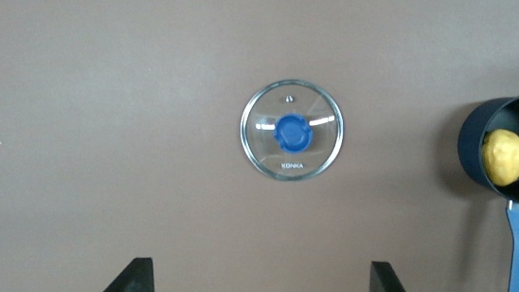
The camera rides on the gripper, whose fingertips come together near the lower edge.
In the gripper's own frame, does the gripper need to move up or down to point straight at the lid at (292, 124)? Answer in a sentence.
For pointing at the lid at (292, 124), the required vertical shift in the end effector's frame is up.
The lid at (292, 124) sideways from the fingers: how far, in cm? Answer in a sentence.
I need to move sideways to line up with the lid at (292, 124), and the move is 2 centimeters to the right.
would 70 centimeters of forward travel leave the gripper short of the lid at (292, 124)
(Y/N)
N
